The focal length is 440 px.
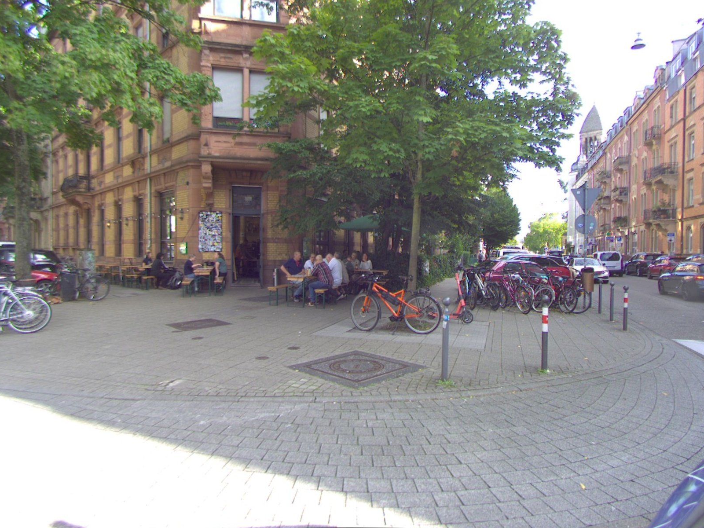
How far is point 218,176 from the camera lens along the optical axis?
1567cm

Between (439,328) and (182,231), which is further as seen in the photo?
(182,231)

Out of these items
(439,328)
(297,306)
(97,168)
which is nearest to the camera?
(439,328)

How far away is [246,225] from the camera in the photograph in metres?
23.0

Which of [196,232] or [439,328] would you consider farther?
[196,232]

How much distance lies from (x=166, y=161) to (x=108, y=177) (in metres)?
7.14

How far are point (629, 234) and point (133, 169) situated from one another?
5244 centimetres

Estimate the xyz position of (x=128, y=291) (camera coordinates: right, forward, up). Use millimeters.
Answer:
(-7662, 14972, -896)

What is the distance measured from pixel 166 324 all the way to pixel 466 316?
20.0 ft

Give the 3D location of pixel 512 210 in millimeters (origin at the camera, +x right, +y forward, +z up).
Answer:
(25721, 69897, 8192)

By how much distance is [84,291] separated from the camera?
12290 mm

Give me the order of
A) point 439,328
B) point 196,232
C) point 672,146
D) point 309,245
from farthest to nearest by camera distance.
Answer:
point 672,146 > point 309,245 > point 196,232 > point 439,328

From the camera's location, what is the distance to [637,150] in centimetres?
4658

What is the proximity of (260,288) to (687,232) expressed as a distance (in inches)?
1346

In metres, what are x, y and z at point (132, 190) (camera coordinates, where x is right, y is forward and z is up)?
(-9.88, 19.56, 3.17)

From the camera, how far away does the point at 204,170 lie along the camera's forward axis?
1454cm

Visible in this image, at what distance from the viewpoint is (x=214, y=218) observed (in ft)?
51.4

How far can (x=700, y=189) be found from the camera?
31.2 m

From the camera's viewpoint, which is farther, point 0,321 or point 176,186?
point 176,186

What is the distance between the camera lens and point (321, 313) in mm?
10056

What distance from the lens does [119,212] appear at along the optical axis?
21.6 metres

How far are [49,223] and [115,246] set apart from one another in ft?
46.2

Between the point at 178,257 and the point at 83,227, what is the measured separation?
1302 cm
